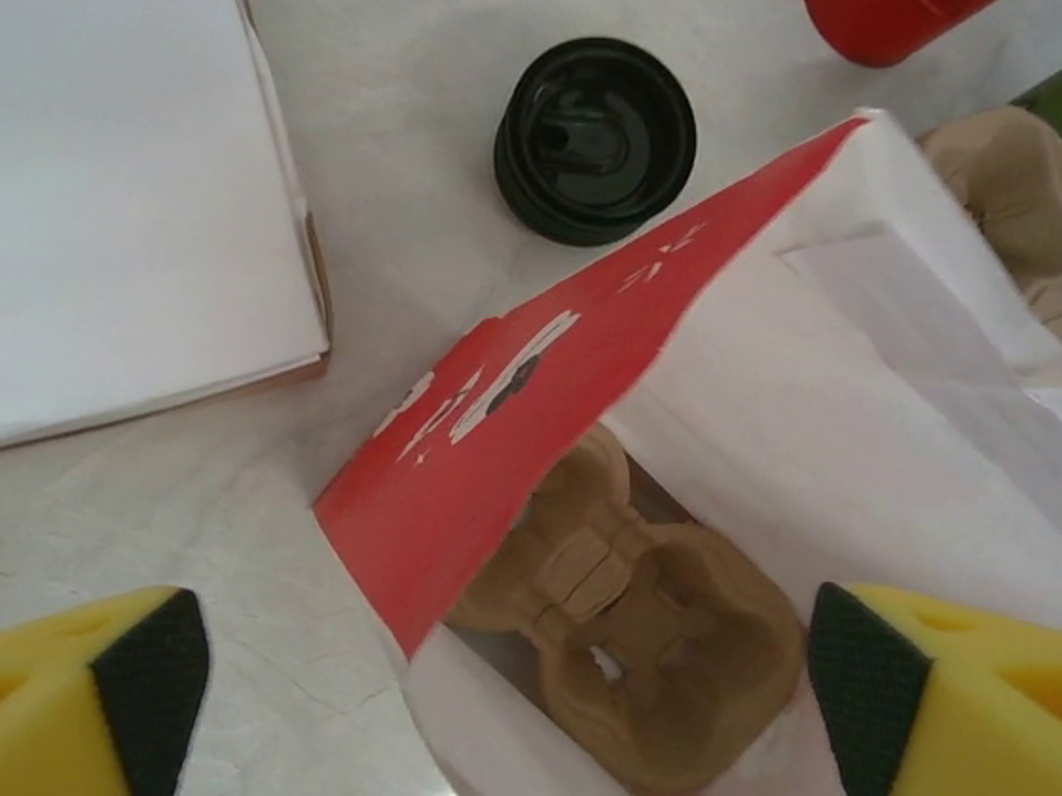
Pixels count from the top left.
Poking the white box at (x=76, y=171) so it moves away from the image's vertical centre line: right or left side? Right
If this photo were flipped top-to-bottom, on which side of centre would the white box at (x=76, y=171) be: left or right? Left
